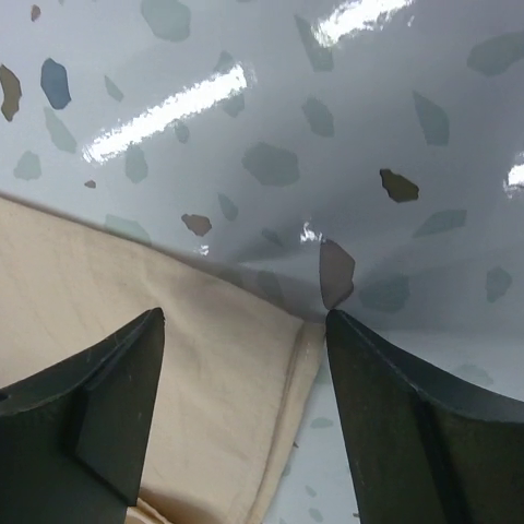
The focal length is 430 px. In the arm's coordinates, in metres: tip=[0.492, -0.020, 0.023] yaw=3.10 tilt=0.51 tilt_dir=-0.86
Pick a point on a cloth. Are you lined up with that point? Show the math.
Cloth: pixel (6, 288)
Going straight down, the gripper lands at: (256, 302)
Offset right in the picture ~ -0.131 m
Offset up in the picture ~ -0.023 m (as if seen from straight overhead; perspective puts the point's pixel above the landing spot)
Picture right, in the arm's axes = (cos(yaw), sin(yaw)) = (cos(3.10), sin(3.10)) = (-0.999, 0.042)
Picture up, in the arm's axes = (-sin(yaw), cos(yaw)) = (-0.042, -0.999)
Move = offset right * picture right + offset up * picture up = -0.131 * (-0.999, 0.042) + (-0.023) * (-0.042, -0.999) = (0.132, 0.017) m
New position = tip + move = (0.492, -0.020) + (0.132, 0.017) = (0.624, -0.003) m
Length of the move = sqrt(0.132**2 + 0.017**2) = 0.133 m
Lined up (within 0.02 m)? 0.133 >= 0.02, so no
